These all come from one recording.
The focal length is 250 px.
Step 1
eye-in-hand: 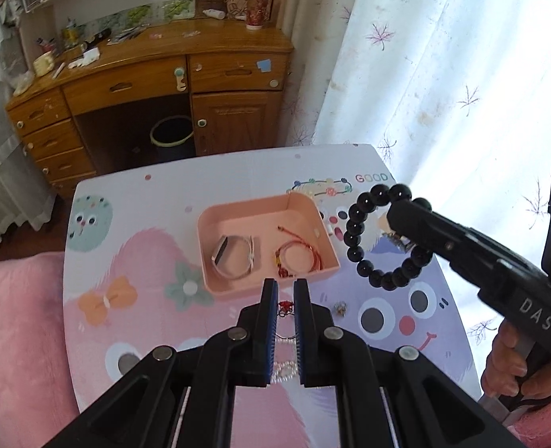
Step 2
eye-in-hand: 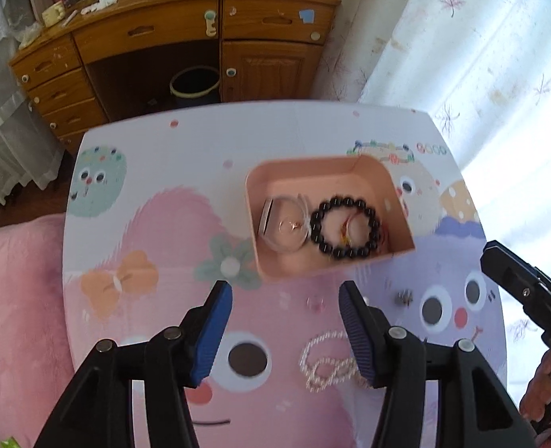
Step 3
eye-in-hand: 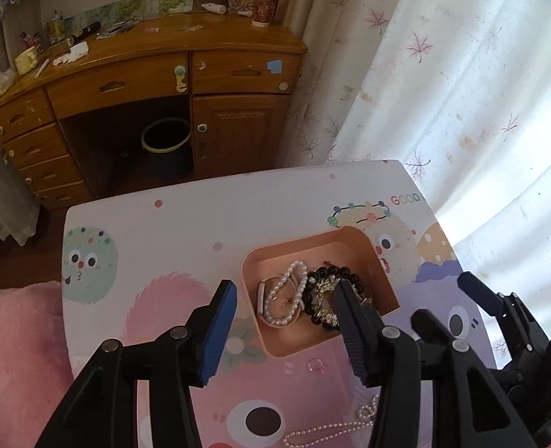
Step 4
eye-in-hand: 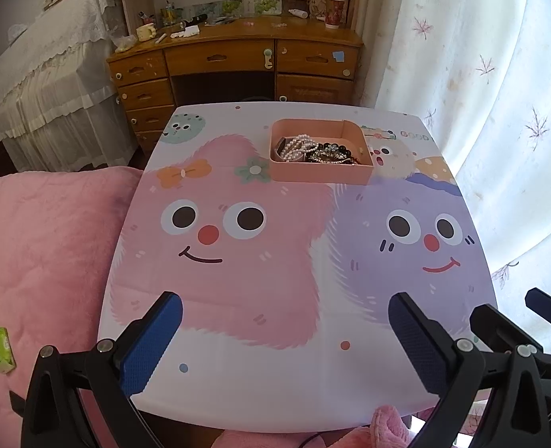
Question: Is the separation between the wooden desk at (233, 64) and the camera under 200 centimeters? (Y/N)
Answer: Y

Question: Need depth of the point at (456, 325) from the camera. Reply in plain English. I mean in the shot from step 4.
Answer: The estimated depth of the point at (456, 325) from the camera is 28.4 centimeters.

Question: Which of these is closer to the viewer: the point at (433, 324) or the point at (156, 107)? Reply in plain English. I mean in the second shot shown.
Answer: Between the point at (433, 324) and the point at (156, 107), the one closer to the camera is the point at (433, 324).

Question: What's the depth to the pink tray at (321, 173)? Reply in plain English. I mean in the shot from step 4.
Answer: The pink tray at (321, 173) lies at roughly 40.7 centimeters from the camera.

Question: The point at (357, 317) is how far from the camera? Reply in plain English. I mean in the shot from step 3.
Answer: The distance between the lens and the point at (357, 317) is 8.9 centimeters.

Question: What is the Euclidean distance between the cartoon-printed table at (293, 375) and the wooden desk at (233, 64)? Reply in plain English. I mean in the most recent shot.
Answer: The vector from the cartoon-printed table at (293, 375) to the wooden desk at (233, 64) has a length of 107.7 centimeters.

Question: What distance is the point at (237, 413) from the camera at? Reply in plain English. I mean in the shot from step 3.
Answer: Looking through the camera, the point at (237, 413) is about 22.2 centimeters away.

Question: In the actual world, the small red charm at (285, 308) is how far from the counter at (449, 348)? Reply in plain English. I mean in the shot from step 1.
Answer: Between the small red charm at (285, 308) and the counter at (449, 348), the distance is 31.5 centimeters.

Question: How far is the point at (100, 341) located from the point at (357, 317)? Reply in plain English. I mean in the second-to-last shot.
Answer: The segment joining the point at (100, 341) and the point at (357, 317) has a length of 31.3 centimeters.

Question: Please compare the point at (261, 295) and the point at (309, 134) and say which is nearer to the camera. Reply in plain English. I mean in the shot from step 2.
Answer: Between the point at (309, 134) and the point at (261, 295), the nearer to the camera turns out to be the point at (261, 295).

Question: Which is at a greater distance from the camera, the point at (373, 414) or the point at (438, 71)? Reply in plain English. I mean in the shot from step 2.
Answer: As for the point at (373, 414) and the point at (438, 71), the farther away is the point at (438, 71).

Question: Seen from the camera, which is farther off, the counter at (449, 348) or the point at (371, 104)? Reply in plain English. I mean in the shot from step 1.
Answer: Of the counter at (449, 348) and the point at (371, 104), the one with the larger depth is the point at (371, 104).

